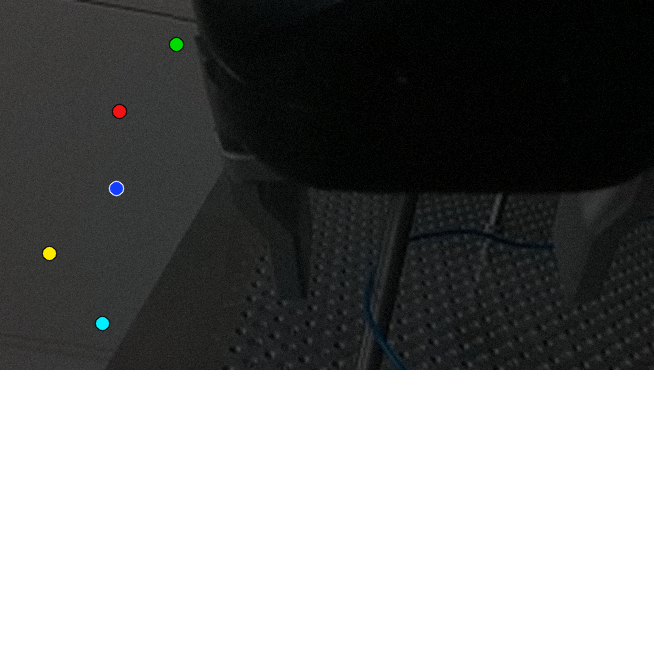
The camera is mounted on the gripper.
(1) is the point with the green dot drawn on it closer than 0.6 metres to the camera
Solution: No
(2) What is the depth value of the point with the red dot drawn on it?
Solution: 1.28 metres
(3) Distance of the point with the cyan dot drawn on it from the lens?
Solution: 1.45 metres
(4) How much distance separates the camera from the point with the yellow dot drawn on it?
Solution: 1.39 metres
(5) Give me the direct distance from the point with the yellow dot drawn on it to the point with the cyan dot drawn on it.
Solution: 0.17 metres
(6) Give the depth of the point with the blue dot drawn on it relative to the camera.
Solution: 1.33 metres
